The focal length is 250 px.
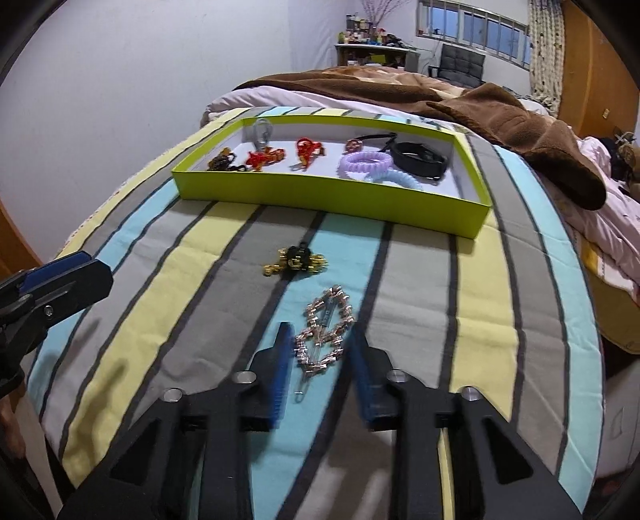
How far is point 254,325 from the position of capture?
13.1 centimetres

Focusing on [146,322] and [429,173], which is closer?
[146,322]

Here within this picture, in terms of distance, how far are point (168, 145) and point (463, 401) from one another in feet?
4.864

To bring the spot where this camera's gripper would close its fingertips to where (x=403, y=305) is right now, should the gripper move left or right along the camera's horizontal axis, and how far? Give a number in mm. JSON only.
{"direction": "right", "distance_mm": 47}

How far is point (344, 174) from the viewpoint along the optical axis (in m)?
0.218

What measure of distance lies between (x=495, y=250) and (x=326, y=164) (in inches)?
6.94

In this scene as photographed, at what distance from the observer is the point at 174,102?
2.982ft

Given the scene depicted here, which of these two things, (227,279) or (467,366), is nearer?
(467,366)

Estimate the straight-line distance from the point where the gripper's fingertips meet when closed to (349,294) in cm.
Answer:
3.0

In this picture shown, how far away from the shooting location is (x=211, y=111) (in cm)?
61.3

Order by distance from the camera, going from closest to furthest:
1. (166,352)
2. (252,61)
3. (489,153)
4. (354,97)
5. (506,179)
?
1. (166,352)
2. (506,179)
3. (489,153)
4. (354,97)
5. (252,61)

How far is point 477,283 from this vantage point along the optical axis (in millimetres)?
140

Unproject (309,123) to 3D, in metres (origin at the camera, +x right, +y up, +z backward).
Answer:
(-0.010, 0.181, -0.267)

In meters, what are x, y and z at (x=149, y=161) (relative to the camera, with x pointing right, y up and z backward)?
(-0.889, 0.563, -0.979)

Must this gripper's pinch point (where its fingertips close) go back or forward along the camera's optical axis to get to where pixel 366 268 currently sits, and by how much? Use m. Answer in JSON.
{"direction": "forward", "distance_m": 0.023}

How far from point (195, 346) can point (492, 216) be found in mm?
255

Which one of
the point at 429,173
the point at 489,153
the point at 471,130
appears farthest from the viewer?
the point at 471,130

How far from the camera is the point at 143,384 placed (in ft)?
0.342

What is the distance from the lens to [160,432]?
0.047 metres

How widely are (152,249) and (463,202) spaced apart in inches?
9.53

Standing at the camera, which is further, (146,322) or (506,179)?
(506,179)

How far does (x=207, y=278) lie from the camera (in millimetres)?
152

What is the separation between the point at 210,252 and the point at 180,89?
1.355 m

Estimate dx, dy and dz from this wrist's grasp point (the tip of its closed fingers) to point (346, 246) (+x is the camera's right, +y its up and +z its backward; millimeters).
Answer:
(18, 51, -35)

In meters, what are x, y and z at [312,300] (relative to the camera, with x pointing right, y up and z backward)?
(-0.003, -0.018, -0.139)

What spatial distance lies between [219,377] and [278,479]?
5.9 cm

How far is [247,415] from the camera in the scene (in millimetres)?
65
